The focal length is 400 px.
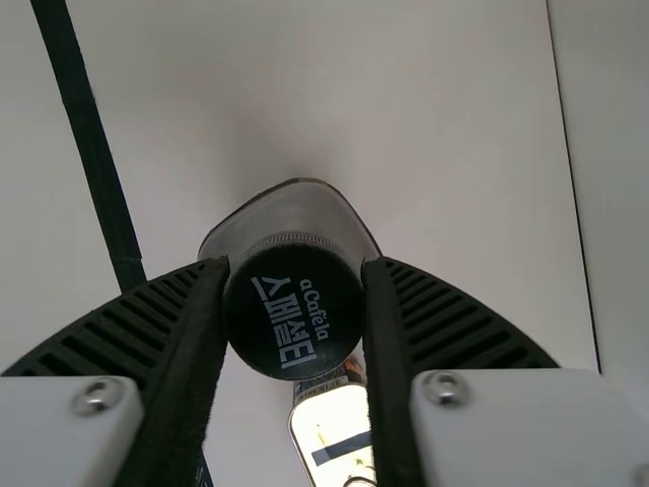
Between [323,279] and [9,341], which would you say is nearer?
[323,279]

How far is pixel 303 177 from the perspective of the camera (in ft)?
0.863

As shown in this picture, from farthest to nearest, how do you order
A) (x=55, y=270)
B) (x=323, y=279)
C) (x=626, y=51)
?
(x=55, y=270)
(x=626, y=51)
(x=323, y=279)

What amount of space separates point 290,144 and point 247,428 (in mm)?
200

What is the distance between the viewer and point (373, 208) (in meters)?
0.269

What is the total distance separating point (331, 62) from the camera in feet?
0.836

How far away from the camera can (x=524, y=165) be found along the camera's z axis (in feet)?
0.895

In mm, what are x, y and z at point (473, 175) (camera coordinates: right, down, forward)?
(101, -46, 271)

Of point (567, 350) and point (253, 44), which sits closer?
point (253, 44)

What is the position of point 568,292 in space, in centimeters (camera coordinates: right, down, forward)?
(17.7, 3.6, 28.8)

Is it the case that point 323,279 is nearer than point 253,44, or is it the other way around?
point 323,279

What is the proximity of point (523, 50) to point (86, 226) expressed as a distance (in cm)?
31.1

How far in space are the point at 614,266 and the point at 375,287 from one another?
24.4cm

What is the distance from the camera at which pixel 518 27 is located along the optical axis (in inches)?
10.26

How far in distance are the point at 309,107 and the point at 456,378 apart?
22.5cm

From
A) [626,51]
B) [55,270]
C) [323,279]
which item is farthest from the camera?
[55,270]

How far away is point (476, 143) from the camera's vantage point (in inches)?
10.57

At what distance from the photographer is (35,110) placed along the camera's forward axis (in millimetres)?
246

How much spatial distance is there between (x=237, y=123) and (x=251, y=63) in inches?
1.52

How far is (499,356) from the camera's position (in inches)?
2.94

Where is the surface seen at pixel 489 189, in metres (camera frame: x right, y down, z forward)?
(0.113, -0.037, 0.273)

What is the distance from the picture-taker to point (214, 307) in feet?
0.312

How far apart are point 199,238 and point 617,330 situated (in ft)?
0.965
